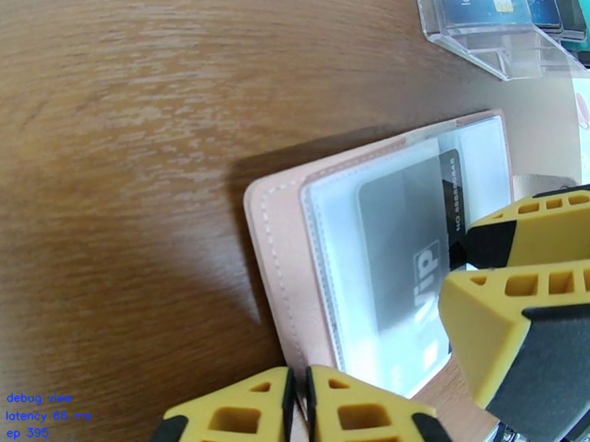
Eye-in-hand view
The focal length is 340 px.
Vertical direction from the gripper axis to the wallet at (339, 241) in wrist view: up
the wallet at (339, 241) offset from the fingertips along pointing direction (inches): 0.6
